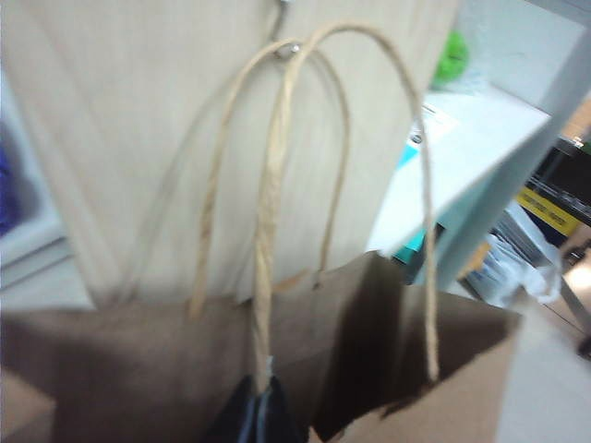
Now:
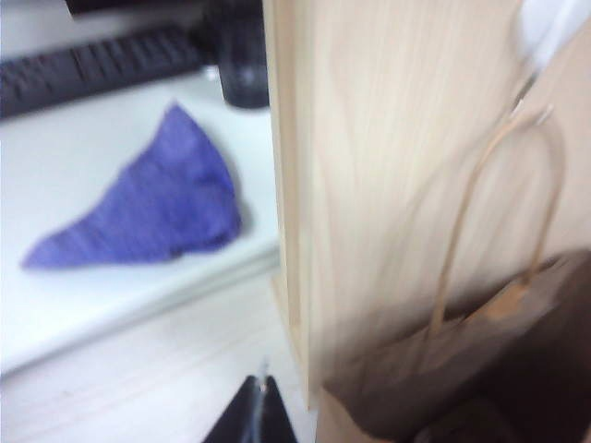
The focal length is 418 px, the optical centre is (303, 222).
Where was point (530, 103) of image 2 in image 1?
[291, 35]
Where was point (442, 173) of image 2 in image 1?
[212, 116]
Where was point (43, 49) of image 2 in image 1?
out of view
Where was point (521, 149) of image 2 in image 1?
[294, 89]
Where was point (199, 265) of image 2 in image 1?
out of view
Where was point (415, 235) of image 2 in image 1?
[200, 192]
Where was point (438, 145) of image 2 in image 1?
[196, 82]
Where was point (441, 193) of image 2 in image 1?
[218, 141]
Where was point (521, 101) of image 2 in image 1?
[279, 31]
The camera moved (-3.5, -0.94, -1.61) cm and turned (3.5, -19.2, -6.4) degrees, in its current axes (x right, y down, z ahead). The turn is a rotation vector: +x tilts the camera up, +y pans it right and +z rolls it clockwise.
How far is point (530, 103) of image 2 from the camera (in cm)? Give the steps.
Match in image 1: (291, 35)
Lens distortion: small
With the camera's turn undone = (291, 35) rotated by (-3.5, 19.2, 6.4) degrees = (454, 63)
Parallax in x = 454 - 530 = -76 px
Pixels from centre = 454 - 303 = 151 px
Depth = (focal length × move right - pixels from centre × move ahead) / parallax = (418 × (-3.5) - 151 × (-1.61)) / (-76) = (-1463 - (-243.11)) / (-76) = -1219.89 / (-76) = 16.1 cm
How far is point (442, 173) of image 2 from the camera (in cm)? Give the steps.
Match in image 1: (212, 116)
Lens distortion: small
With the camera's turn undone = (212, 116) rotated by (-3.5, 19.2, 6.4) degrees = (364, 143)
Parallax in x = 364 - 442 = -78 px
Pixels from centre = 364 - 303 = 61 px
Depth = (focal length × move right - pixels from centre × move ahead) / parallax = (418 × (-3.5) - 61 × (-1.61)) / (-78) = (-1463 - (-98.21)) / (-78) = -1364.79 / (-78) = 17.5 cm
